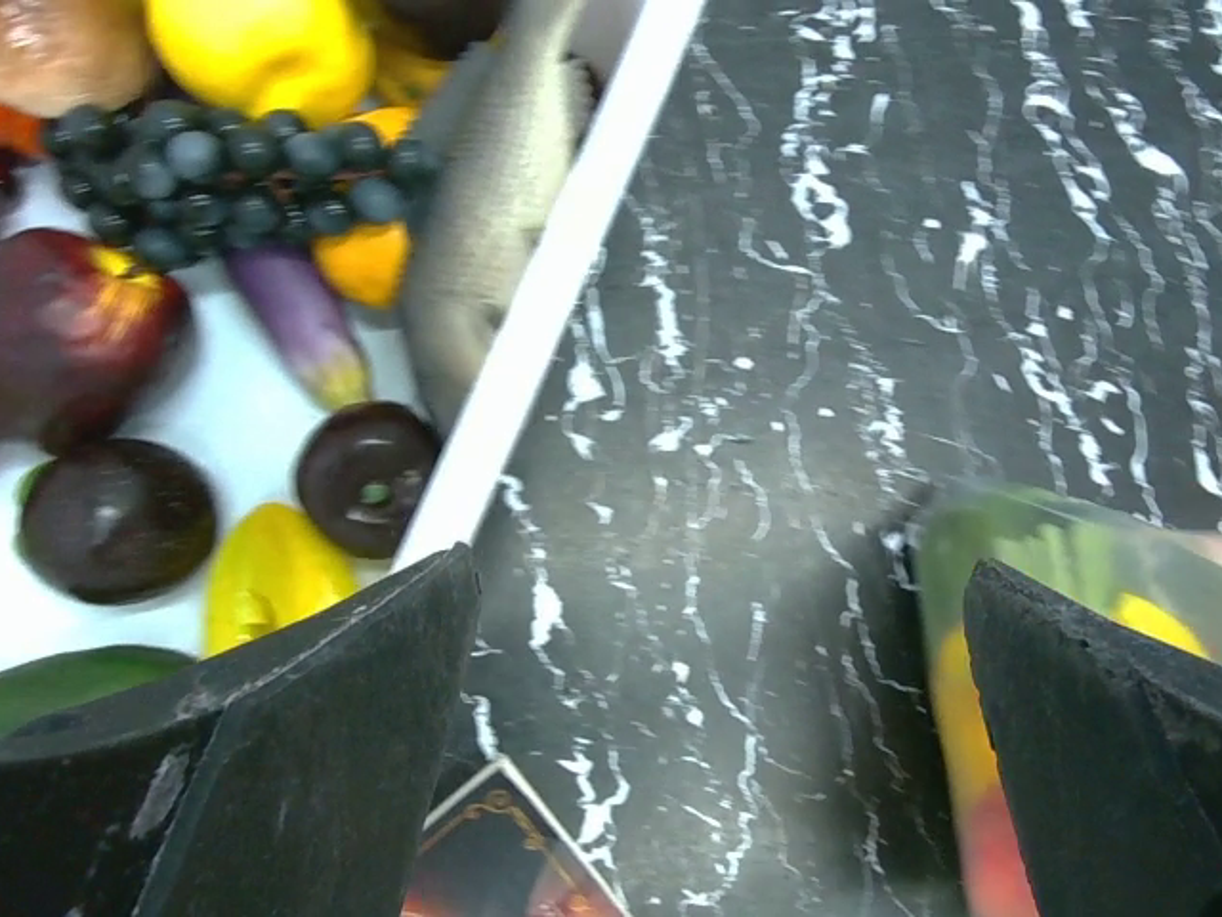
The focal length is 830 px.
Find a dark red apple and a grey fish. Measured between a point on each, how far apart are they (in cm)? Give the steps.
Dark red apple: pixel (71, 323), depth: about 29.2 cm
Grey fish: pixel (520, 115), depth: about 31.6 cm
Difference across the image: about 17.7 cm
Depth difference = 31.6 - 29.2 = 2.4 cm
Straight-line distance = sqrt(difference across the image^2 + depth difference^2) = sqrt(17.7^2 + 2.4^2) = 17.9 cm
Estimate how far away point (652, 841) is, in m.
0.374
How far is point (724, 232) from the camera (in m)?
0.427
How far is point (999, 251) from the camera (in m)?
0.458
